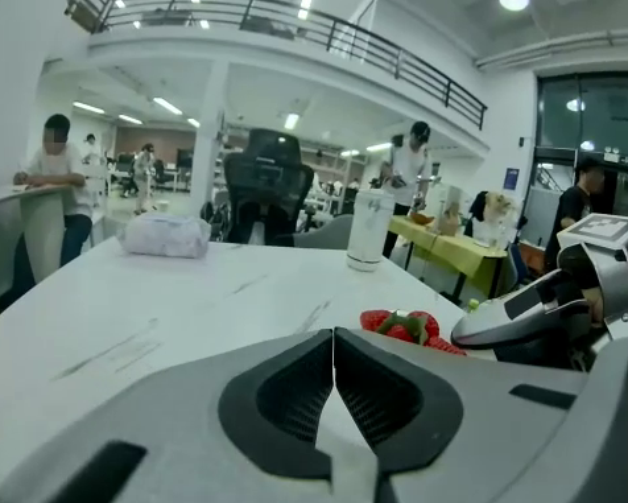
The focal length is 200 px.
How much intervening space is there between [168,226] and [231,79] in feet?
12.117

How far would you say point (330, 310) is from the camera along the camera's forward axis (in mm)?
299

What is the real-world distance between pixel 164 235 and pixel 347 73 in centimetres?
340.0

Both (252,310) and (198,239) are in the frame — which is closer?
(252,310)

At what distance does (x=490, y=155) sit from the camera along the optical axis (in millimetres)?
3348

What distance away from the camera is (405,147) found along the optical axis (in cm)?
173.9

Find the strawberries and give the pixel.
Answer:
(405, 326)

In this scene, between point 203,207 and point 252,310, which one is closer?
point 252,310

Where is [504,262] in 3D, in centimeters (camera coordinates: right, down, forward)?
(125.9, 10.1, 100.8)

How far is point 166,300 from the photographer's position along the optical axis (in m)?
0.246

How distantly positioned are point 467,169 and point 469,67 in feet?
8.648

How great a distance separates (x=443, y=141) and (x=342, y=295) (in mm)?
4984

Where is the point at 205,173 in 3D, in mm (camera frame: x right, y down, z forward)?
(-1472, -1013, 2385)

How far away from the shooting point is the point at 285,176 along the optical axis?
105.2 centimetres

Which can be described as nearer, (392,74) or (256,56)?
(256,56)

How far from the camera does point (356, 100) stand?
2760 millimetres

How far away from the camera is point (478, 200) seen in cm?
339.8

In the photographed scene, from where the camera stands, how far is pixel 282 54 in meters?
2.041
